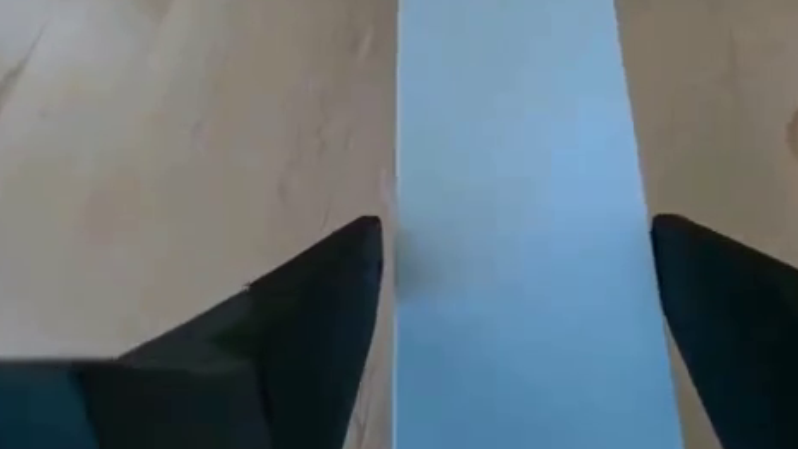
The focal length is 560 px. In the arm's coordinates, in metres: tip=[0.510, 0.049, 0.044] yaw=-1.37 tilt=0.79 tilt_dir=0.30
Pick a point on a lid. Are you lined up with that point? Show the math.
Lid: at (504, 191)
Going straight down, the gripper lands at: (522, 252)
Gap right in the picture ≈ -0.004 m
Gap up in the picture ≈ 0.012 m
Picture right, in the arm's axes = (cos(yaw), sin(yaw)) = (cos(-1.37), sin(-1.37)) = (0.199, -0.980)
Picture up, in the arm's axes = (-sin(yaw), cos(yaw)) = (0.980, 0.199)
Move = gap right · picture right + gap up · picture up = -0.004 · (0.199, -0.980) + 0.012 · (0.980, 0.199) = (0.011, 0.006) m
Goal = tip + move = (0.510, 0.049) + (0.011, 0.006) = (0.521, 0.055) m
Length of the move = √(0.011² + 0.006²) = 0.013 m
Lined up (within 0.02 m)? 0.013 < 0.02, so yes
